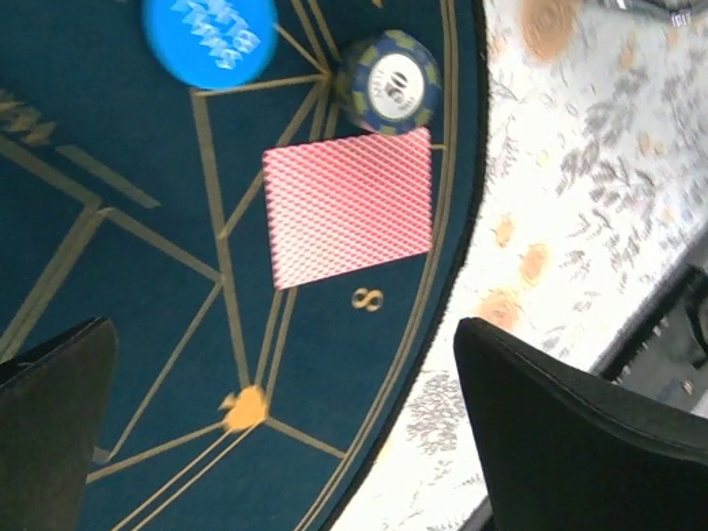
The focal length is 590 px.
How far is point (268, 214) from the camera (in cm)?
25.4
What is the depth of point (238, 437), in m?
0.274
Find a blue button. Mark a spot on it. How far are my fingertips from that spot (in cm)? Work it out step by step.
Where the fingertips would meet: at (288, 323), depth ≈ 14.9 cm
Blue button: at (207, 2), depth ≈ 21.6 cm
Ahead = object depth - fingertip depth = 21.6 - 14.9 = 6.7 cm
Right of the fingertips ≈ -3.1 cm
Down from the fingertips ≈ -11.0 cm
Total distance = √(ahead² + right² + down²) = √(6.7² + (-3.1)² + (-11.0)²) = 13.2 cm
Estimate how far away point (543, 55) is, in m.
0.321
